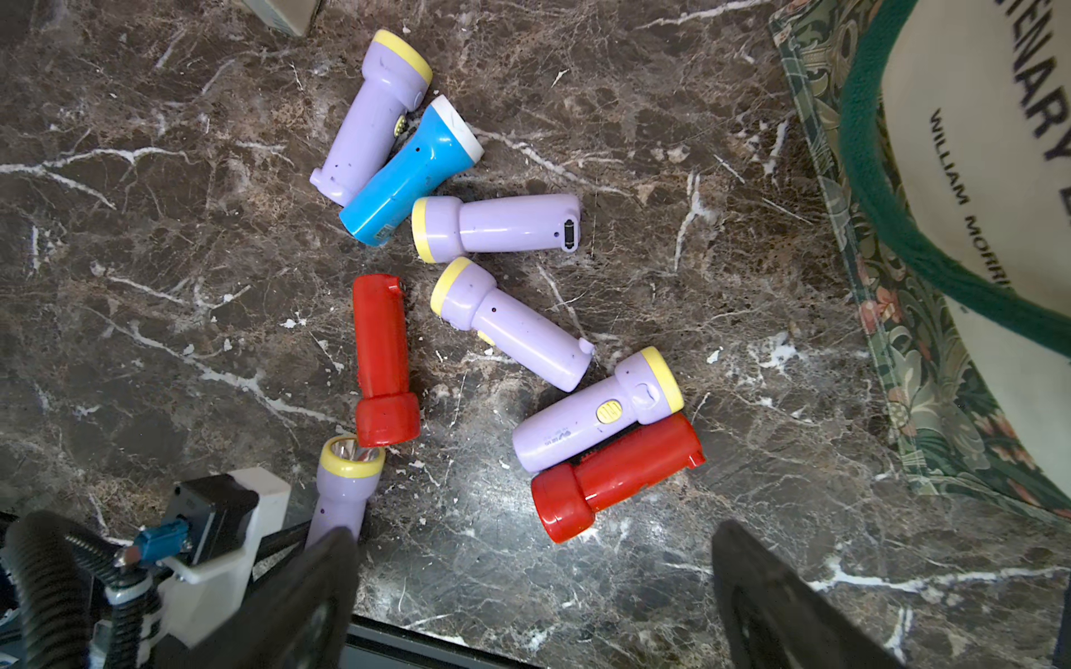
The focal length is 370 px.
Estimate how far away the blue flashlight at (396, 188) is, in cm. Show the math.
Actual span ~ 11.3 cm
Edge pixels: (351, 234), (464, 122)
Span in pixels = sqrt((464 - 351)**2 + (234 - 122)**2) = 159 px
Distance = focal length * actual span / span in pixels = 370 * 11.3 / 159 = 26.3 cm
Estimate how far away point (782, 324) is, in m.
0.278
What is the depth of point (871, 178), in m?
0.180
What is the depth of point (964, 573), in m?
0.264
